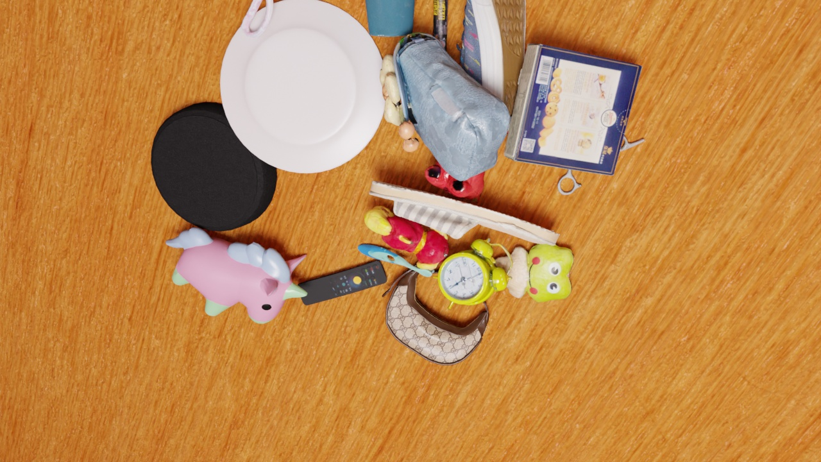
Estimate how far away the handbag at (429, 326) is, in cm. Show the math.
Edge pixels: (386, 291), (483, 334)
True size across the view ≈ 16.7 cm
Size in the image = √((483 − 386)² + (334 − 291)²) = 106 px
Focal length ≈ 590 px
Distance = focal length × true size ÷ size in the image = 590 × 16.7 ÷ 106 = 93.0 cm
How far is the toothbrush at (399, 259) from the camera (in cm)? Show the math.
Edge pixels: (358, 245), (433, 272)
True size across the view ≈ 12.2 cm
Size in the image = √((433 − 358)² + (272 − 245)²) = 80 px
Distance = focal length × true size ÷ size in the image = 590 × 12.2 ÷ 80 = 90.0 cm
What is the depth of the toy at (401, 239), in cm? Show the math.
Edge pixels: (365, 213), (444, 259)
True size across the view ≈ 13.3 cm
Size in the image = √((444 − 365)² + (259 − 213)²) = 91 px
Distance = focal length × true size ÷ size in the image = 590 × 13.3 ÷ 91 = 86.2 cm
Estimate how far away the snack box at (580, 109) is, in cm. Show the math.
Edge pixels: (584, 54), (561, 168)
True size across the view ≈ 14.9 cm
Size in the image = √((584 − 561)² + (168 − 54)²) = 116 px
Distance = focal length × true size ÷ size in the image = 590 × 14.9 ÷ 116 = 75.8 cm
